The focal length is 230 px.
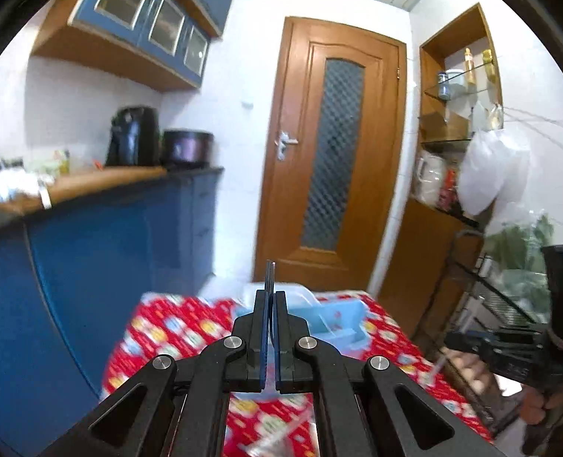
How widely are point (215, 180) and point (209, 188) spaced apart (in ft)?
0.320

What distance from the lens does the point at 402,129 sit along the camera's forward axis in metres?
1.261

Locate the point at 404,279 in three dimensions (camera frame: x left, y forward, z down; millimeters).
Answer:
(-701, 1149, 280)

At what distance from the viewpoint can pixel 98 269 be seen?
18.30 inches

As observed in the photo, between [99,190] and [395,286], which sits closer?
[99,190]

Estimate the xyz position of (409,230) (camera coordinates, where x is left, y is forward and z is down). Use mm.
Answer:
(-748, 1187, 4)

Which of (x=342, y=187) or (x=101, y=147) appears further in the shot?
(x=342, y=187)

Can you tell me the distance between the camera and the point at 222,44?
1.146 metres

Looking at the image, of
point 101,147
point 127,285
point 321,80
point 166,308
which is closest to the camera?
point 166,308

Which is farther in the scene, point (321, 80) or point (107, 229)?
point (321, 80)

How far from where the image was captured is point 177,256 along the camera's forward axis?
38.76 inches

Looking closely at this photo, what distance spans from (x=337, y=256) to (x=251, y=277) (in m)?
0.633

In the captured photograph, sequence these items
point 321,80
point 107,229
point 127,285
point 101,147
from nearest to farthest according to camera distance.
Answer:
point 107,229, point 127,285, point 101,147, point 321,80

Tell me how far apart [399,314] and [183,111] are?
1.850m

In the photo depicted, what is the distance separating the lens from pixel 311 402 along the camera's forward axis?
26.0cm

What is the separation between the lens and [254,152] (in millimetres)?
1377

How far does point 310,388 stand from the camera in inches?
2.51

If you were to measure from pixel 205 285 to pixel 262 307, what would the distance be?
150.0cm

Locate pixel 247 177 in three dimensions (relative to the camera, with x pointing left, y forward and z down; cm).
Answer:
(21.3, 142.4, -32.8)

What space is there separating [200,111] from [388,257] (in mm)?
1626

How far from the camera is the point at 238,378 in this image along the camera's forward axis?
62 mm

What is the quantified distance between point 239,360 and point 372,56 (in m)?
1.713

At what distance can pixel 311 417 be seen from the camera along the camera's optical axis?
0.235 m
